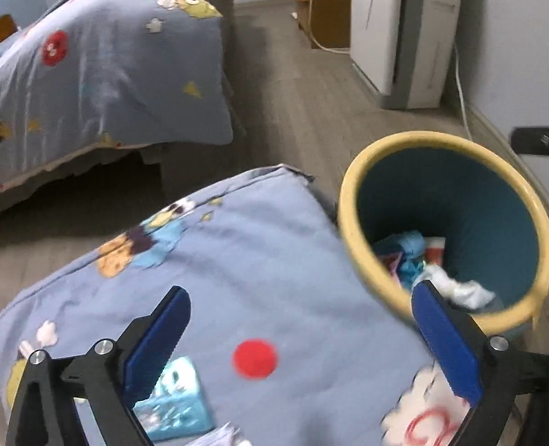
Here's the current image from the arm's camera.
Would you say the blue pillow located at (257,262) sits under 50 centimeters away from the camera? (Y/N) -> Y.
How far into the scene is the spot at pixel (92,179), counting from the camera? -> 76 centimeters.
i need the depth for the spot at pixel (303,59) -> 111 centimeters.
